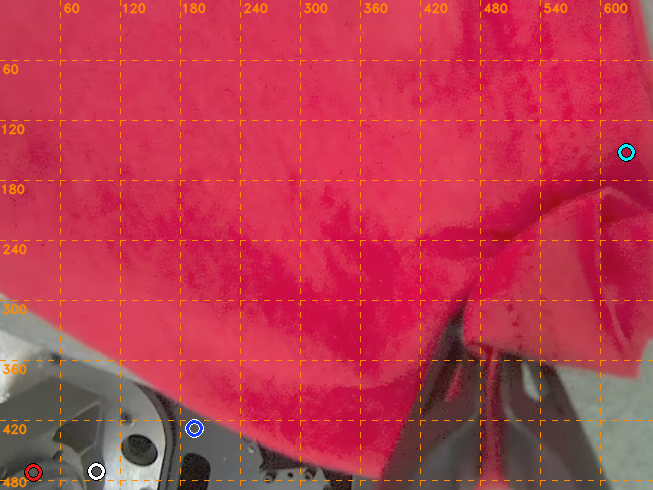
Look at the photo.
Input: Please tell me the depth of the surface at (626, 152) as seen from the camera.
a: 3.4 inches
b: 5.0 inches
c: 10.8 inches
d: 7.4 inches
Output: a
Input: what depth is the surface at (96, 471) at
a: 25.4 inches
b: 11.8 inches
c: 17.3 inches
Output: c
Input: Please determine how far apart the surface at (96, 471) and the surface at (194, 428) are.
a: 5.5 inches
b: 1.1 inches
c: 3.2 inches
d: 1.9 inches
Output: c
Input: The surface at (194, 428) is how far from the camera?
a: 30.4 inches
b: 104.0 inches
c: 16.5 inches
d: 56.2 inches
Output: c
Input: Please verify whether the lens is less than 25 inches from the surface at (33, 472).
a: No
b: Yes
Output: b
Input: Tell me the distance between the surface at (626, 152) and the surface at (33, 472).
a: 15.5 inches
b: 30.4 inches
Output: a
